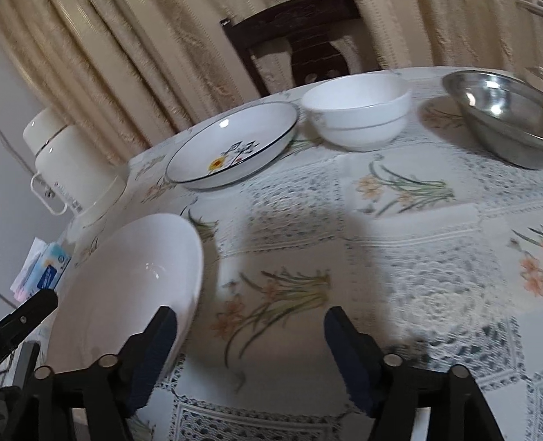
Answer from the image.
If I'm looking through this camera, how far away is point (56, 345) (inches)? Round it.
6 inches
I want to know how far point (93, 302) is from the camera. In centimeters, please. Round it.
21 centimeters
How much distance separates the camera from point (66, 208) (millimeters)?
367 millimeters
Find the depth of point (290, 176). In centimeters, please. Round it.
24 centimeters
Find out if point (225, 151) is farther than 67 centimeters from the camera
no
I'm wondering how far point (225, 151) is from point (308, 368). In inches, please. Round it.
11 inches
